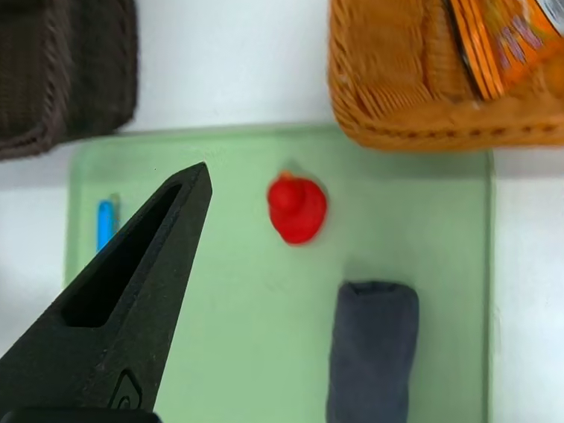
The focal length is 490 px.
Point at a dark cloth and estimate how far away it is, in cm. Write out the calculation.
Location: (378, 306)
Opposite edges: (330, 367), (409, 376)
Size in pixels = √((409 − 330)² + (376 − 367)²) = 80 px
Actual size ≈ 5.1 cm
Distance = focal length × actual size ÷ size in pixels = 490 × 5.1 ÷ 80 = 31.2 cm
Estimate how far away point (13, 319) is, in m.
0.485
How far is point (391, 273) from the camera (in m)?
0.348
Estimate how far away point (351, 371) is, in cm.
30.5
